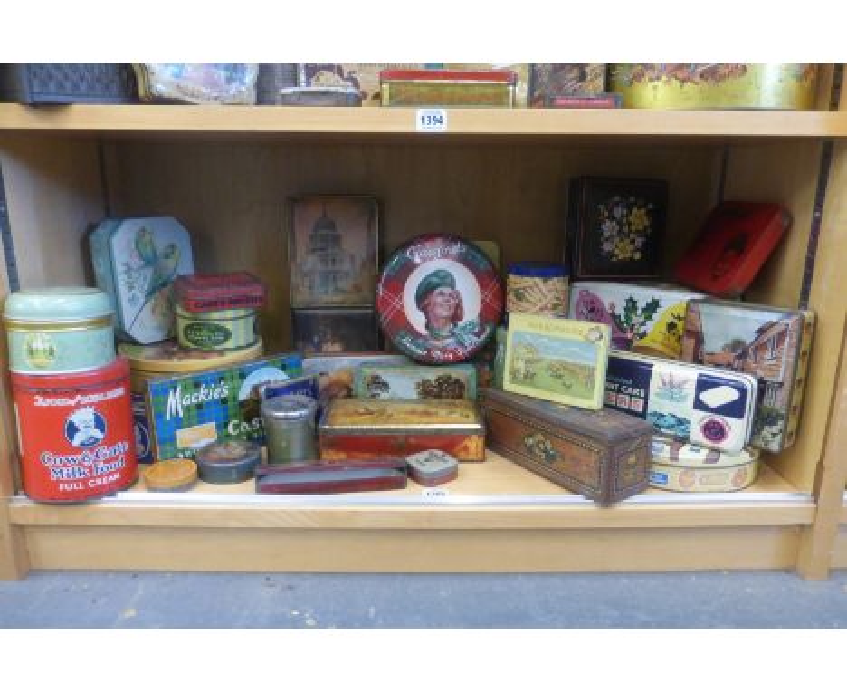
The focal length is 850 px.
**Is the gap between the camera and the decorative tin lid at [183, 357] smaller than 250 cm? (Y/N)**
Y

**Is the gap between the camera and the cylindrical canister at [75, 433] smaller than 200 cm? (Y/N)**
Y

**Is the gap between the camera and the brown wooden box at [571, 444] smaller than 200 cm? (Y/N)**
Y

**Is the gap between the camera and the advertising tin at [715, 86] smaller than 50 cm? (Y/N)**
N

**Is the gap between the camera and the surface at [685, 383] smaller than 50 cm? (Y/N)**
N

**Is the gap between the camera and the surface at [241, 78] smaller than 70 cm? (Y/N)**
N

